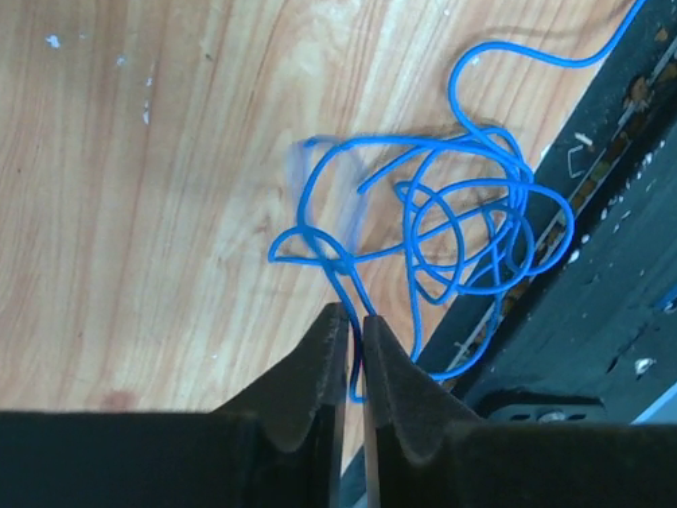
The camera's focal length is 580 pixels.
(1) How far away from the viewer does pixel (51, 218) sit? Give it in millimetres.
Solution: 163 mm
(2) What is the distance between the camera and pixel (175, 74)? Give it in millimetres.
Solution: 141 mm
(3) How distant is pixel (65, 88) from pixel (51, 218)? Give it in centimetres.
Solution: 4.1 cm
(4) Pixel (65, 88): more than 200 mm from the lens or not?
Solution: no
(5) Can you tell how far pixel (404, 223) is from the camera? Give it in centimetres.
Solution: 18.5 cm
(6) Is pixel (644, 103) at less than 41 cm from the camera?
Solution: yes
